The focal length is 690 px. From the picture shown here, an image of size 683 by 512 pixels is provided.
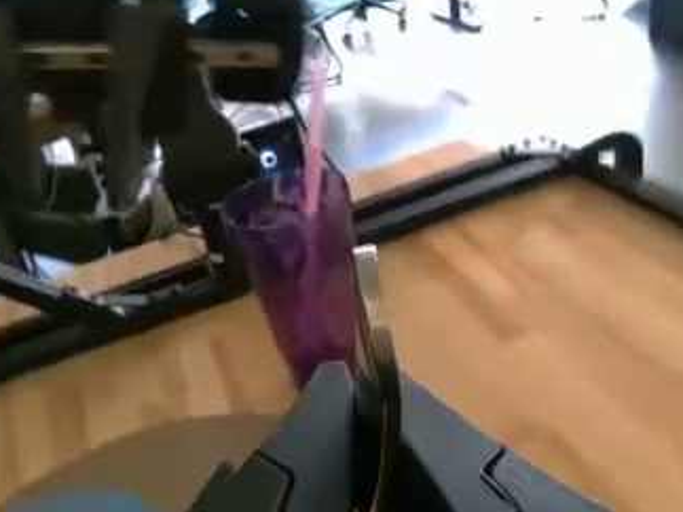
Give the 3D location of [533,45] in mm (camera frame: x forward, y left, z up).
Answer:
(3899, -1058, 1162)

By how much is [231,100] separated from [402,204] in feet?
1.442

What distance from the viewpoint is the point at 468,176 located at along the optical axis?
0.759 meters

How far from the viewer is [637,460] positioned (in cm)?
41.7

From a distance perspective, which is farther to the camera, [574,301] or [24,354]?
[24,354]

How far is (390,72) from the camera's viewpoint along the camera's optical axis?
156.84 inches

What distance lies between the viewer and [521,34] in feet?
13.449

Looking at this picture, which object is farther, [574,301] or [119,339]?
[119,339]

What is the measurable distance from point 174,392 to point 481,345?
0.826 feet

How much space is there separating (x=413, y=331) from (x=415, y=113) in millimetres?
2920

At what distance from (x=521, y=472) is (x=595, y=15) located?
446.8cm

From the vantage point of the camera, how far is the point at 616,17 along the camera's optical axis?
3.980 m

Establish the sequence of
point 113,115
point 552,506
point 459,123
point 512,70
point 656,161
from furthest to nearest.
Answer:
1. point 512,70
2. point 459,123
3. point 656,161
4. point 113,115
5. point 552,506

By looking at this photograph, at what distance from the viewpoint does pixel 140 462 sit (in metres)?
0.496

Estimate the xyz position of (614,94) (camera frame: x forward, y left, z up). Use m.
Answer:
(3.097, -1.191, 0.707)

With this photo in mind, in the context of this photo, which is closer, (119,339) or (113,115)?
(113,115)

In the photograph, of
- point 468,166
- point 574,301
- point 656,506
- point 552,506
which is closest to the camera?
point 552,506

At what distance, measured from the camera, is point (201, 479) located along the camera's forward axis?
1.543 ft

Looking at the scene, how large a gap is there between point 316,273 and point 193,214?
8.31 inches

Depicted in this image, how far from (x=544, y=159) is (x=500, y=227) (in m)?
0.117

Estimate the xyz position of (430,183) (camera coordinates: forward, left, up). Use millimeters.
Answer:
(760, -95, 79)

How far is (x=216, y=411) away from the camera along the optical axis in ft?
1.740

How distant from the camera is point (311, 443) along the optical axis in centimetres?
7.6
